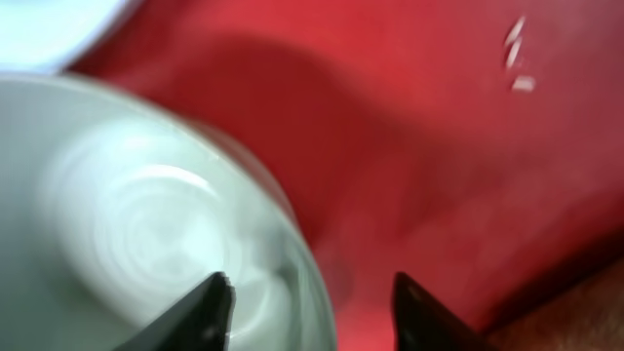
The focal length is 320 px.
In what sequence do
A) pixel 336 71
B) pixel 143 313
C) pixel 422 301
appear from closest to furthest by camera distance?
pixel 422 301 < pixel 336 71 < pixel 143 313

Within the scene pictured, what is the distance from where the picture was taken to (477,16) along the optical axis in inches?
3.50

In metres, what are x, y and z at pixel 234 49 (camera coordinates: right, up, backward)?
(-0.023, 0.038, -0.095)

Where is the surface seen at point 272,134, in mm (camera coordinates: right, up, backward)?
(-13, 14, -102)

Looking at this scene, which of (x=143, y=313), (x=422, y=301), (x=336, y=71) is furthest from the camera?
(x=143, y=313)

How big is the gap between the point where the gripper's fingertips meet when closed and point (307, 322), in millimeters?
26

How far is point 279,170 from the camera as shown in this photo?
106 mm

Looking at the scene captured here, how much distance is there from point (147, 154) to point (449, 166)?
97 millimetres

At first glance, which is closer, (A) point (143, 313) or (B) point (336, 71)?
(B) point (336, 71)

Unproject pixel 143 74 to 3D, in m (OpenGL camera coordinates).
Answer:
(-0.053, 0.032, -0.098)

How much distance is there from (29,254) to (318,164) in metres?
0.102

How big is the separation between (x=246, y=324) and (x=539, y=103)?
0.410 feet

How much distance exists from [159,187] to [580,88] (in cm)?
13.5

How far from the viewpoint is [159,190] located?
105 millimetres

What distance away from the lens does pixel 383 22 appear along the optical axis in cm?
9.1

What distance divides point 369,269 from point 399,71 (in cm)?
6.9

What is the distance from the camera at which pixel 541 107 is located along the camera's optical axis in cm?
9.5

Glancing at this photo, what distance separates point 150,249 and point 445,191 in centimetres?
10.5

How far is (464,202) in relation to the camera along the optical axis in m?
0.106

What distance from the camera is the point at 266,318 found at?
11.7cm

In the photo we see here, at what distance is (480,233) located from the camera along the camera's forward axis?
4.29 inches

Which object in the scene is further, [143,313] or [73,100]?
[143,313]

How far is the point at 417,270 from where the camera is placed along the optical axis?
114mm

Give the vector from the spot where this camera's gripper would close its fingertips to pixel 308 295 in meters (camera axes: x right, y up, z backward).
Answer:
(0.000, -0.008, -0.015)

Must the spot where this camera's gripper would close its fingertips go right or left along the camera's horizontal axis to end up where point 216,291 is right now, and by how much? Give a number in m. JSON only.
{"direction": "left", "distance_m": 0.024}

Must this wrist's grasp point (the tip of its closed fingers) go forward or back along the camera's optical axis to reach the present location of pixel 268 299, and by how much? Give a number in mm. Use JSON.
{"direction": "forward", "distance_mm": 20}
